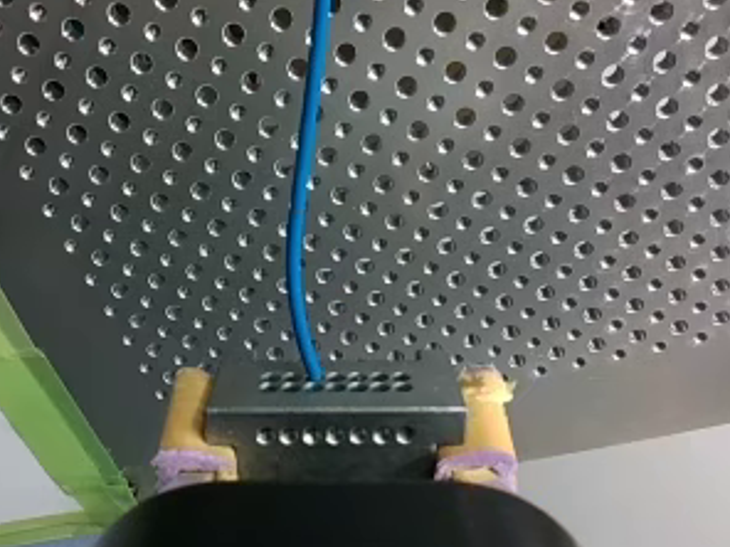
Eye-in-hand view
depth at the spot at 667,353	39.1 cm
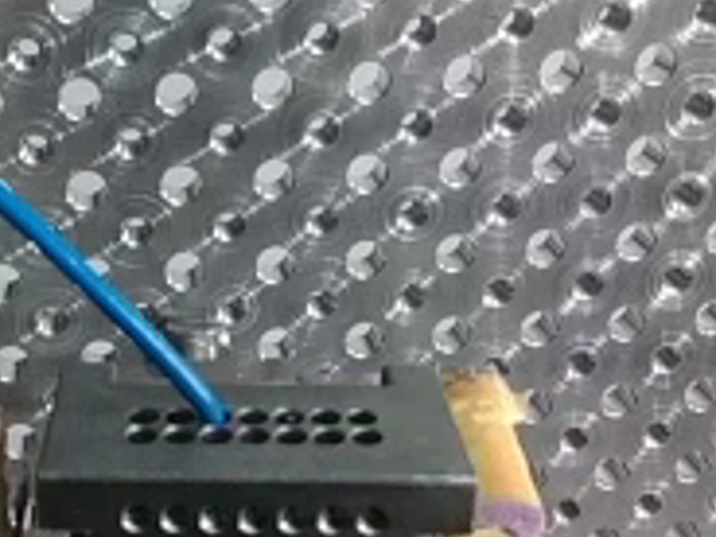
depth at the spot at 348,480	11.3 cm
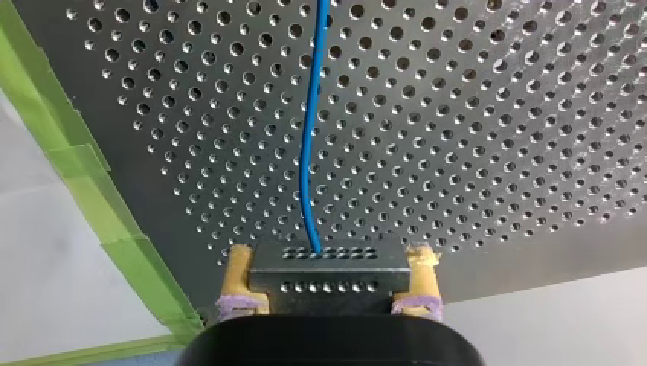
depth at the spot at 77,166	35.2 cm
